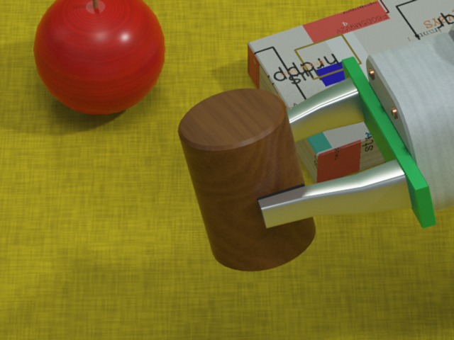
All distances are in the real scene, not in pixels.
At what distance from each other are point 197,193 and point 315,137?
0.20 m

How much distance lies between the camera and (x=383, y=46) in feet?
3.19

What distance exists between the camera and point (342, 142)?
93.2 cm

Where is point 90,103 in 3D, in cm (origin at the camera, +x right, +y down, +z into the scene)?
(-6.9, -3.4, 94.7)

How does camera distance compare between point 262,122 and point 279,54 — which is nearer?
point 262,122

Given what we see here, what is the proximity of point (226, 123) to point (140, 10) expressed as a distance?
22.5 cm

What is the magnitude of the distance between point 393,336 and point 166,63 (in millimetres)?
211

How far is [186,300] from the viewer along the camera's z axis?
901 millimetres

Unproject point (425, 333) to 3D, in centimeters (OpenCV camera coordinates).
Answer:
(9.5, 7.8, 88.7)

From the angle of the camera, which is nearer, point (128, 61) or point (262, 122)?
point (262, 122)

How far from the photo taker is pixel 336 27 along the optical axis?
3.225 feet

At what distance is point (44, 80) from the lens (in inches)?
37.56

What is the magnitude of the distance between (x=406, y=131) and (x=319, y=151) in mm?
204

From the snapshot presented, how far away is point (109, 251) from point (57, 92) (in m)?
0.09

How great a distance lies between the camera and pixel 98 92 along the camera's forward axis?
3.085ft

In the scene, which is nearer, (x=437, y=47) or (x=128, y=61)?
(x=437, y=47)

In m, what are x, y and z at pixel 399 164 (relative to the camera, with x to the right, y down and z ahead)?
(0.067, -0.002, 0.727)

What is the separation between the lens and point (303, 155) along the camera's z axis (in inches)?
37.37

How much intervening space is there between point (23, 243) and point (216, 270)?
0.320ft

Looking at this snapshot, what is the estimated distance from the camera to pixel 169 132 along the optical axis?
97.0cm

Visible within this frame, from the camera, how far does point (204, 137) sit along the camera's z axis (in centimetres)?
73.2
